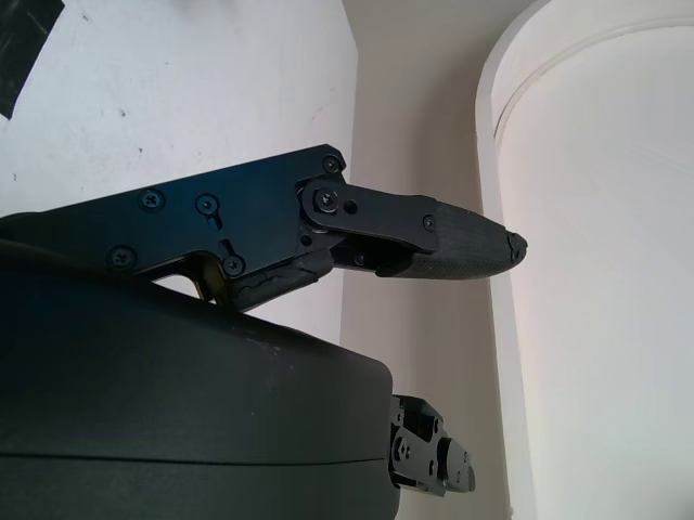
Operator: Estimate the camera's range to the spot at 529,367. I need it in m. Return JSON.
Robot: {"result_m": 0.584}
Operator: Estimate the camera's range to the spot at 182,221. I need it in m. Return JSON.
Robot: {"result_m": 0.073}
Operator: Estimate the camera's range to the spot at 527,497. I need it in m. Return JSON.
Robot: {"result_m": 0.439}
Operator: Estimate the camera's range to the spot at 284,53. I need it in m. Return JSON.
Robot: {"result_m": 0.556}
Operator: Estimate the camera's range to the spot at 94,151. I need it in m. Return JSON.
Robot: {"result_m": 0.254}
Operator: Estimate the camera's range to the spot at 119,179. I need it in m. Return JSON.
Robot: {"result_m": 0.272}
